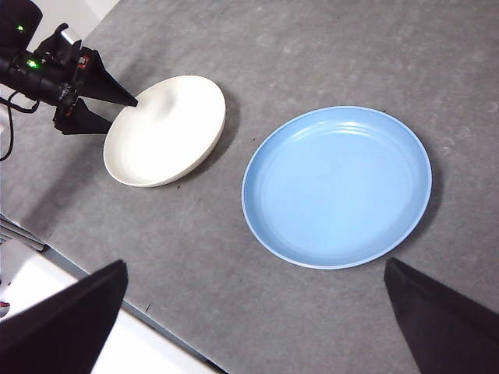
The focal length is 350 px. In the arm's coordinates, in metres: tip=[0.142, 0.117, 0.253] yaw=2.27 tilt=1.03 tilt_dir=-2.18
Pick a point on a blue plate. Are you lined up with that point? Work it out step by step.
Blue plate: pixel (337, 187)
Going straight down, the gripper lands at: (362, 366)
Error right in the image ≈ 0.006 m, ignoring height (the point only appears left of the landing spot because of the viewpoint)
Error up in the image ≈ 0.174 m
Image right, in the arm's axes = (cos(yaw), sin(yaw)) = (cos(2.27), sin(2.27)) = (-0.644, 0.765)
Image up, in the arm's axes = (-sin(yaw), cos(yaw)) = (-0.765, -0.644)
Move = error right × image right + error up × image up = 0.006 × (-0.644, 0.765) + 0.174 × (-0.765, -0.644) = (-0.137, -0.107) m
New position = tip + move = (0.142, 0.117) + (-0.137, -0.107) = (0.005, 0.010) m
Distance to move = √((-0.137)² + (-0.107)²) = 0.174 m
Lined up (within 0.02 m)? 0.174 ≥ 0.02, so no
